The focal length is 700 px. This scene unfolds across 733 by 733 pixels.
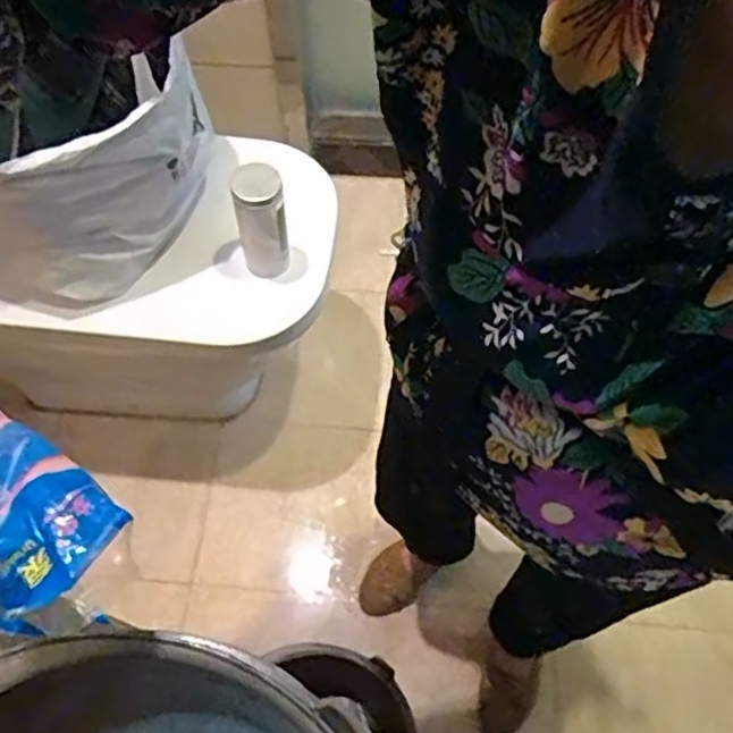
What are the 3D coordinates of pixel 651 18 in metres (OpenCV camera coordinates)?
(0.078, -0.096, 0.193)

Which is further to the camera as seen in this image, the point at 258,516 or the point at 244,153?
the point at 258,516

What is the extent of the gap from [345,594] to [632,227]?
104.6 centimetres

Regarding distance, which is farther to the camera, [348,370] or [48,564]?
[348,370]

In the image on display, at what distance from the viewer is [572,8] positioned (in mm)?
199

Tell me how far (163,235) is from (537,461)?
0.669 metres

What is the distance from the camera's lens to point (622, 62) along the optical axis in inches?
8.06

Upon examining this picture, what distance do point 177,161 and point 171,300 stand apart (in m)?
0.188

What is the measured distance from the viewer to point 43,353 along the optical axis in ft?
3.640

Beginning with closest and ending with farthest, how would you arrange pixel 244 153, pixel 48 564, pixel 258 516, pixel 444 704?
pixel 48 564 → pixel 244 153 → pixel 444 704 → pixel 258 516

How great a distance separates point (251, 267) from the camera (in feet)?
2.975

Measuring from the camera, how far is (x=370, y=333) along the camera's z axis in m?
1.408

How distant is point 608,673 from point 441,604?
284 mm

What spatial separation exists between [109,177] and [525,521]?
23.20 inches

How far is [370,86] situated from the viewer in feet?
5.010

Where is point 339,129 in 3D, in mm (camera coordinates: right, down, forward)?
(-57, -508, 1507)

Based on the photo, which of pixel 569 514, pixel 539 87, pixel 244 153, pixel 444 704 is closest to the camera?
pixel 539 87

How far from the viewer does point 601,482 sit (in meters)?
0.371

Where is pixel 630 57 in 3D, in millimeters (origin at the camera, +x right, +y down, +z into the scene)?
(76, -89, 202)

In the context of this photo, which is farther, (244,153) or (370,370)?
(370,370)

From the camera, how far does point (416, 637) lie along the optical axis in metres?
1.135

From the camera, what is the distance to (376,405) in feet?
4.398

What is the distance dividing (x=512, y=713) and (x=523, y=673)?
2.35 inches
